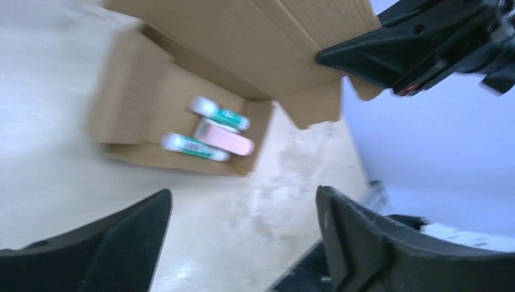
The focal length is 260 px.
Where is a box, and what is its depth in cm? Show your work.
Position in the image: (228, 51)
Endpoints: (99, 88), (340, 88)
Size in pixels = 340 - 99 = 241 px
Actual size ≈ 22.9 cm
Depth = focal length × actual size / size in pixels = 260 × 22.9 / 241 = 24.7 cm
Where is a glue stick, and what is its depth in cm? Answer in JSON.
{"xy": [203, 106], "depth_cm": 29.4}
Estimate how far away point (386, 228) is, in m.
0.088
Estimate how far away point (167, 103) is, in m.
0.280
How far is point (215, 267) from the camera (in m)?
0.310
